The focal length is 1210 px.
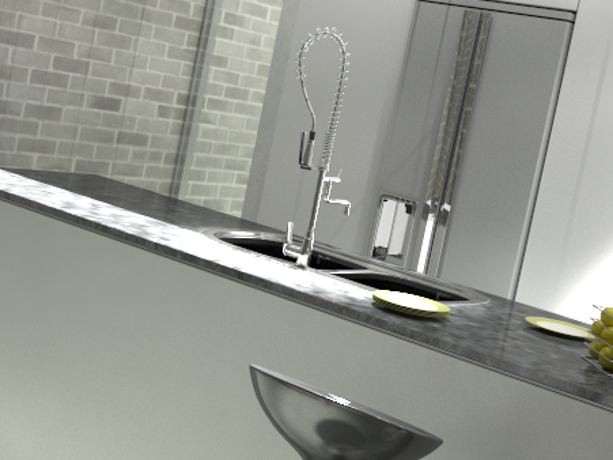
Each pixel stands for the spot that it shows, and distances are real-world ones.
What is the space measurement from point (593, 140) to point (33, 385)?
239 centimetres

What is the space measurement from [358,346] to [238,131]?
3736 millimetres

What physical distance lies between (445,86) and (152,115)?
221 centimetres

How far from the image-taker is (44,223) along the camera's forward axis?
3.96 meters

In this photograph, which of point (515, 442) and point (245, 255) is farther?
point (245, 255)

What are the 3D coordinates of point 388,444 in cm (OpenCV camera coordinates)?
(17, 44, 251)

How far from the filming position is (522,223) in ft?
16.3

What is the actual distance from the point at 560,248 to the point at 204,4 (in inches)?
116

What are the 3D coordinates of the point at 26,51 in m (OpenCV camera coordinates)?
(-1.42, -0.90, 6.03)

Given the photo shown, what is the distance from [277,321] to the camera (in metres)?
3.37

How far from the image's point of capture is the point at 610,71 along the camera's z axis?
4798 millimetres

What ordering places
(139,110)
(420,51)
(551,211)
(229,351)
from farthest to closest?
1. (139,110)
2. (420,51)
3. (551,211)
4. (229,351)

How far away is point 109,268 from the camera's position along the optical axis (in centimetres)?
377

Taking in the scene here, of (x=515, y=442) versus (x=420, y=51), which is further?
(x=420, y=51)

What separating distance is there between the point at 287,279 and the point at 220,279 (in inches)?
7.8

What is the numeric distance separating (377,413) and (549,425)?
407 millimetres

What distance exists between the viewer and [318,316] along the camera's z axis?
3.28 metres

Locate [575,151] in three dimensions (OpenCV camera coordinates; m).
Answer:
(1.09, -0.32, 4.88)

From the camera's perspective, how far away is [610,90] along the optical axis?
4.80 metres

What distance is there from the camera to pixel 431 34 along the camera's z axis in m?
5.25

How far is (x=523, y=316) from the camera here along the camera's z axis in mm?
3658

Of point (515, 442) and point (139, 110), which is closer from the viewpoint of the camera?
point (515, 442)

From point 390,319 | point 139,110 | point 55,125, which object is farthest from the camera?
point 139,110
